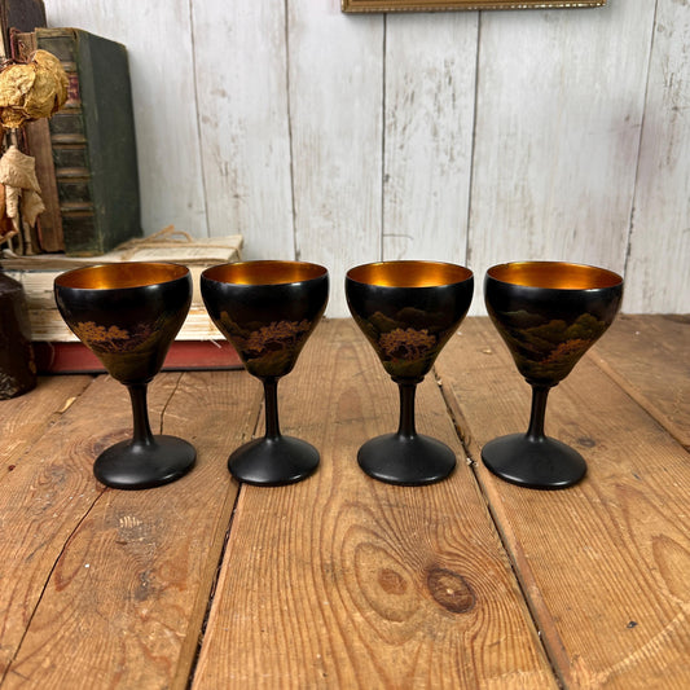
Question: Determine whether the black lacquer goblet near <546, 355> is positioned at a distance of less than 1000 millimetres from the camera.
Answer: Yes

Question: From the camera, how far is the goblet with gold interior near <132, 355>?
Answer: About 523 millimetres

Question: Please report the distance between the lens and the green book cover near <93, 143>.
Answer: About 737 millimetres

